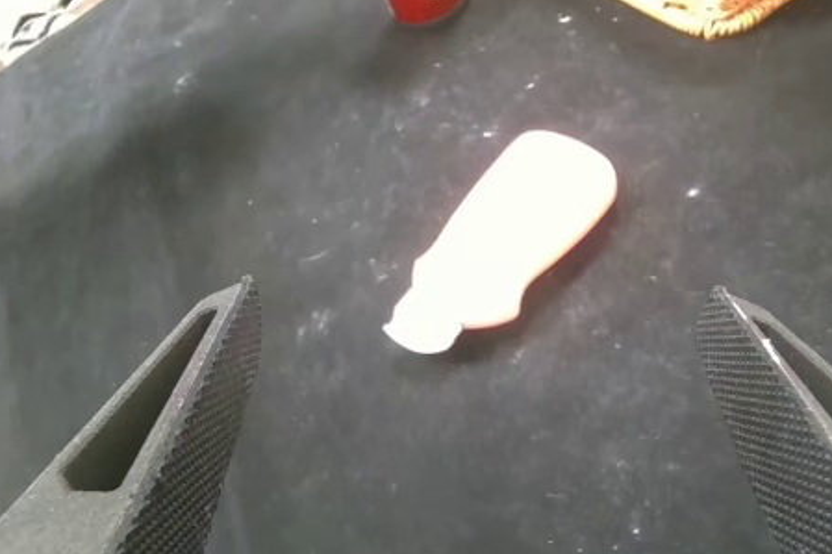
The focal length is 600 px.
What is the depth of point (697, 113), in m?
0.284
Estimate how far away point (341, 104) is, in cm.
38.9
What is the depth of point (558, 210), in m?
0.256
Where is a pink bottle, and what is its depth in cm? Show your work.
Position in the image: (523, 226)
Opposite edges: (409, 349), (587, 145)
Span in the image = sqrt((587 - 409)^2 + (349 - 145)^2) = 271 px
True span: about 11.9 cm
Depth = focal length * true span / span in the image = 600 * 11.9 / 271 = 26.3 cm
